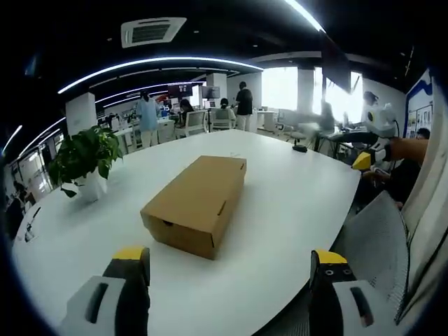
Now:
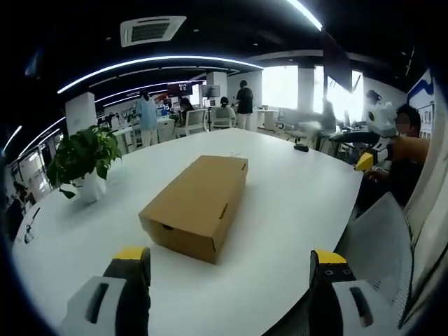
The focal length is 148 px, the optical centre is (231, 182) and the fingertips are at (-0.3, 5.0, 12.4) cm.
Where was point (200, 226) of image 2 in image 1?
[199, 222]
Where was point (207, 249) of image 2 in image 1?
[206, 246]
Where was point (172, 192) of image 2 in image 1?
[173, 191]
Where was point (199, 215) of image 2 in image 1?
[199, 211]
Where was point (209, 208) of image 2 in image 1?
[208, 205]
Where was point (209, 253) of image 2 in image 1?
[208, 250]
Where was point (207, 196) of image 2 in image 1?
[206, 194]
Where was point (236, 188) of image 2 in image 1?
[234, 188]
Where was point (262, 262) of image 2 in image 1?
[260, 258]
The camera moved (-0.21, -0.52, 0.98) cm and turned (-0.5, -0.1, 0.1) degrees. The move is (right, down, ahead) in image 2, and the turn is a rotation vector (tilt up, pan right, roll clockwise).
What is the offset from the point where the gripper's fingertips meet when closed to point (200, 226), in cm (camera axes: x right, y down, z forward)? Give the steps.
Same point in image 1: (199, 222)
Lens distortion: small
With the camera's turn undone = (199, 222) rotated by (0.5, 0.1, -0.1) degrees = (199, 221)
Parallax in y = 221 − 226 = -5 px, too small to triangulate
Estimated depth ≈ 21.8 cm
Right of the camera ≈ -4.7 cm
Down from the camera ≈ 6.8 cm
From the fingertips = (right, down, depth) − fingertips = (-4.7, 6.8, 21.8) − (-0.3, 5.0, 12.4) = (-4.4, 1.8, 9.4) cm
Would closing now pinch that exact spot? no
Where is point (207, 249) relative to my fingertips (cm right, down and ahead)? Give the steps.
Same point in image 1: (206, 246)
Lens distortion: small
With the camera's turn undone = (206, 246) rotated by (0.5, 0.1, -0.1) degrees = (206, 244)
Parallax in y = 244 − 249 = -5 px, too small to triangulate
Estimated depth ≈ 22.2 cm
Right of the camera ≈ -3.8 cm
Down from the camera ≈ 10.9 cm
From the fingertips = (right, down, depth) − fingertips = (-3.8, 10.9, 22.2) − (-0.3, 5.0, 12.4) = (-3.5, 5.9, 9.8) cm
Would closing now pinch that exact spot? no
